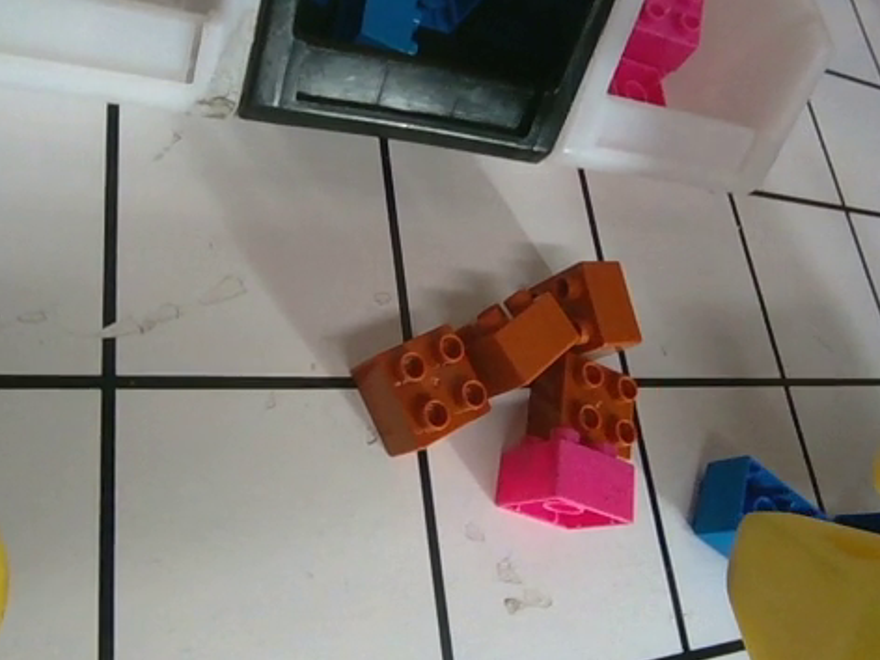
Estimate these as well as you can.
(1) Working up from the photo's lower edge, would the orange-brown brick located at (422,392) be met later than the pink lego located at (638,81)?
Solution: no
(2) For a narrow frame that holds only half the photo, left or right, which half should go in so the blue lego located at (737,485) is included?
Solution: right
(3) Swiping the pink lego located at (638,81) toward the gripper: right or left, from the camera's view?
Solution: left
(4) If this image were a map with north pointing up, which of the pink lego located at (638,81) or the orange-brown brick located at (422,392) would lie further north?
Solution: the pink lego
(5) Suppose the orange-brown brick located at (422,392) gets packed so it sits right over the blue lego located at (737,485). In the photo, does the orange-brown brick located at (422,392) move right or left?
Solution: right
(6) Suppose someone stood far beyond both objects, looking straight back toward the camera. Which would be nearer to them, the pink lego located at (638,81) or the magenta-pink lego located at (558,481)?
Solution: the pink lego
